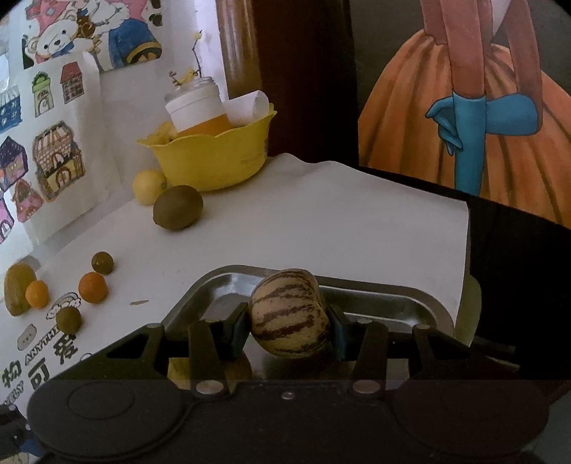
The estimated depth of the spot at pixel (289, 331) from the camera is 0.111 metres.
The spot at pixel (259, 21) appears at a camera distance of 0.334 metres.
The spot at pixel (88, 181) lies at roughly 0.318 metres from the camera.
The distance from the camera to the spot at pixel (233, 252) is 0.267 metres.
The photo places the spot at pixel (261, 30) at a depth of 0.347 metres.
